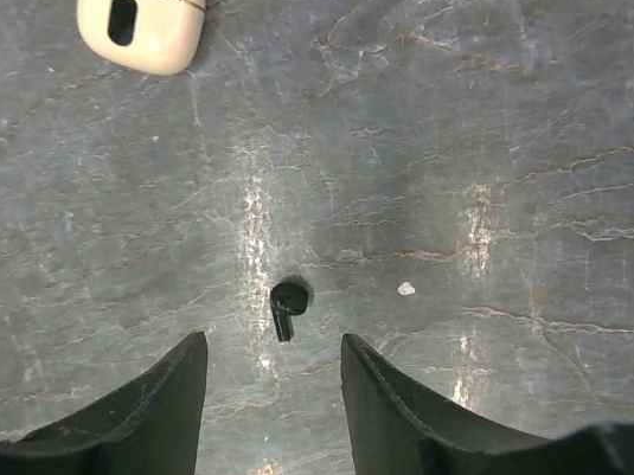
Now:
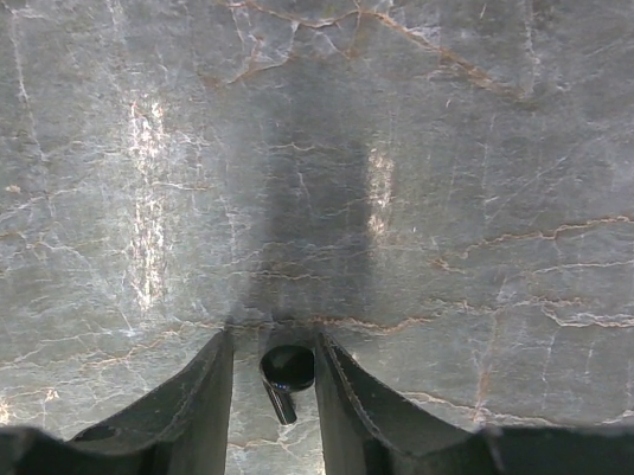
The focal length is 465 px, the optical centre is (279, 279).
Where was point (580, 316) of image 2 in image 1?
[607, 232]
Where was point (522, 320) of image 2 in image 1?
[557, 239]
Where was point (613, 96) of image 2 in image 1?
[596, 60]
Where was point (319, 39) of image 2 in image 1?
[377, 59]
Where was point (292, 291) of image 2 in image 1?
[375, 234]
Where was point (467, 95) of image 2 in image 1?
[484, 78]
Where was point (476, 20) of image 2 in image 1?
[483, 28]
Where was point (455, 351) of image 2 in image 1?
[506, 269]
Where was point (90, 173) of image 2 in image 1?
[237, 166]
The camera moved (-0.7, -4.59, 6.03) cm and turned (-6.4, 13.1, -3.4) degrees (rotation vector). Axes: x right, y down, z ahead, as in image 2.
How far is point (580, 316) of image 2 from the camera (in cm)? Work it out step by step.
In image 1: (607, 232)
Lens distortion: small
Without the rotation = (607, 232) rotated by (6.4, -13.1, 3.4) degrees = (474, 202)
Disparity in y = 202 − 316 = -114 px
Pixels from centre = 202 − 279 = -77 px
Depth = (focal length × move down − pixels from centre × move ahead) / disparity = (465 × (-4.59) − (-77) × 6.03) / (-114) = (-2134.35 − (-464.31)) / (-114) = -1670.04 / (-114) = 14.6 cm
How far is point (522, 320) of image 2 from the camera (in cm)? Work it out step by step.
In image 1: (557, 239)
Lens distortion: small
Without the rotation = (557, 239) rotated by (6.4, -13.1, 3.4) degrees = (434, 205)
Disparity in y = 205 − 320 = -115 px
Pixels from centre = 205 − 279 = -74 px
Depth = (focal length × move down − pixels from centre × move ahead) / disparity = (465 × (-4.59) − (-74) × 6.03) / (-115) = (-2134.35 − (-446.22)) / (-115) = -1688.13 / (-115) = 14.7 cm
